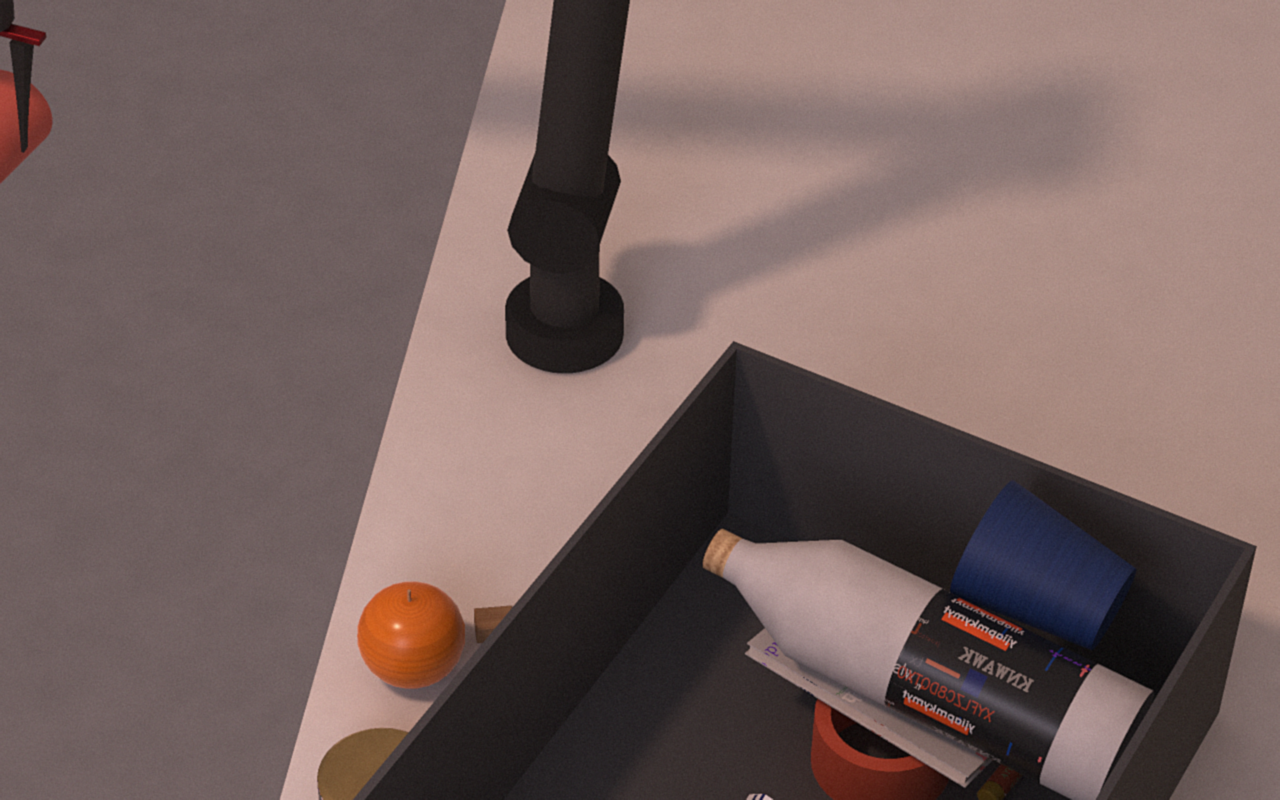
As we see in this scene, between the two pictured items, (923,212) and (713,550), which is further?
(923,212)

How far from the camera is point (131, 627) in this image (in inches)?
133.15

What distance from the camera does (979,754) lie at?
2.02m

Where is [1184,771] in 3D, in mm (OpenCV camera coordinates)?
(379, 258, 2095)

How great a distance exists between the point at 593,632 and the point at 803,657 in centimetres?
16.3

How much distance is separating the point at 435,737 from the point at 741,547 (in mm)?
269

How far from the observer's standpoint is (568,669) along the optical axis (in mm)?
2088

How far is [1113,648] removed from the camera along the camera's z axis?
2.15 m

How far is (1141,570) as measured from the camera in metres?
2.08

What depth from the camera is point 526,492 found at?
228.8 centimetres

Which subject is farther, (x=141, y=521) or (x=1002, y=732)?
(x=141, y=521)

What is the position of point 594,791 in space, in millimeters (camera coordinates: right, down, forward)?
(-31, 269, 2073)

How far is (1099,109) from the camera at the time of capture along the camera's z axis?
2.65 metres

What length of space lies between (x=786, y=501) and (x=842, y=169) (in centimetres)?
44.8

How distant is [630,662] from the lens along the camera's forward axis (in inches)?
85.05

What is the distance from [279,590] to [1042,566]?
1588 millimetres
